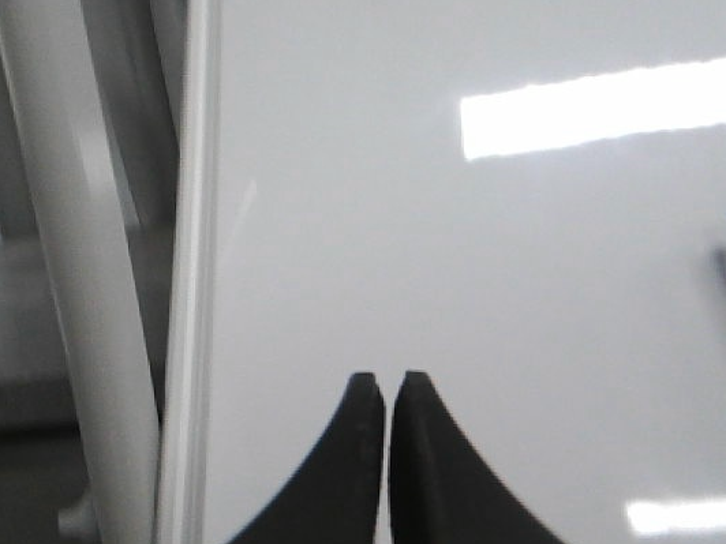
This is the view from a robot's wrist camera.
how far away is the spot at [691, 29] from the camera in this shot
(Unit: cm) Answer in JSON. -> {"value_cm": 32.4}
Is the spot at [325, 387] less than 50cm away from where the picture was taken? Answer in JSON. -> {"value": true}
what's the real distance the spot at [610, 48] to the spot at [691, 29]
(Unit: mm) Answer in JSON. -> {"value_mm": 41}
